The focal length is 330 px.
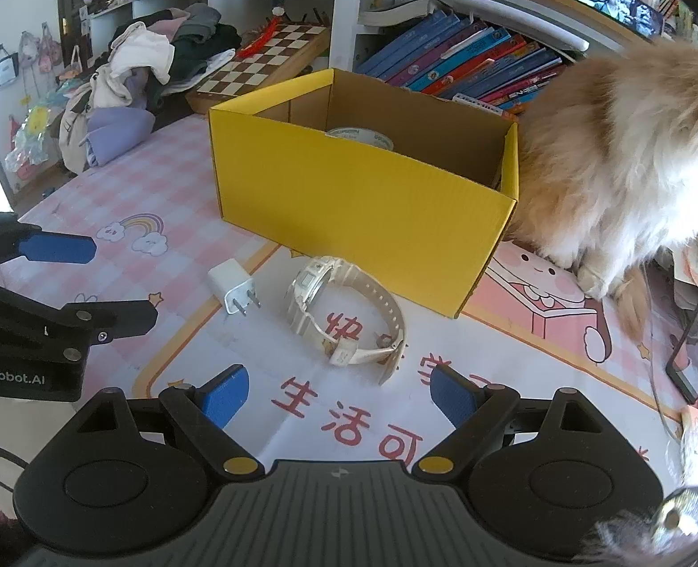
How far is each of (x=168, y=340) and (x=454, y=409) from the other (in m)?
0.201

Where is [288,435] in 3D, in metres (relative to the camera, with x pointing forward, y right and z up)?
(0.185, -0.036, -0.092)

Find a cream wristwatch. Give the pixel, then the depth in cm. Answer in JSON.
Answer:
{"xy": [344, 318], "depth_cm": 24.9}

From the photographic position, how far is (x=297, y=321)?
8.36 inches

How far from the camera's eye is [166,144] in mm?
419

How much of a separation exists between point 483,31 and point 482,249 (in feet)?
1.576

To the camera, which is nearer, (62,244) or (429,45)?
(62,244)

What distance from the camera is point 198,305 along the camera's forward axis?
0.239 m

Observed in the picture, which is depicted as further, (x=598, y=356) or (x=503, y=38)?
(x=503, y=38)

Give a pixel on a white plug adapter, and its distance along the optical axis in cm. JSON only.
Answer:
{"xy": [233, 290], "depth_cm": 22.4}

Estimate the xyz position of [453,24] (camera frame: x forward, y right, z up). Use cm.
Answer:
(43.1, 18.8, 45.5)

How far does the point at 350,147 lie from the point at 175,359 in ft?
0.609

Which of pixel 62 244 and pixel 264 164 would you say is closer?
pixel 62 244

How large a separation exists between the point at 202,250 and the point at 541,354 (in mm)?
312

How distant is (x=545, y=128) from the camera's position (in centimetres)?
28.1

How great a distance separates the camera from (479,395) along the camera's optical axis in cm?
9.1

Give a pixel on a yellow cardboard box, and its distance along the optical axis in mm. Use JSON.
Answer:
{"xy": [349, 185], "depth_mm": 220}

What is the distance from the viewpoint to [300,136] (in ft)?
0.687

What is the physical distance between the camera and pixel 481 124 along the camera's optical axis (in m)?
0.328

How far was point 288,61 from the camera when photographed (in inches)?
18.72

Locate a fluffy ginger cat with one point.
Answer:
[616, 162]
